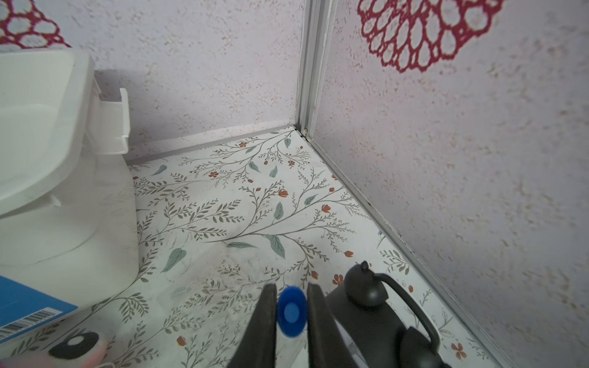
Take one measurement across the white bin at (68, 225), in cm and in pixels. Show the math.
Physical span: about 26.3 cm
Edges: (69, 49), (69, 313)
Span in pixels = 313 - 49 = 264 px
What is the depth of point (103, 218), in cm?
17.9
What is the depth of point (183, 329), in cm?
21.3
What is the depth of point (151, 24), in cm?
30.4
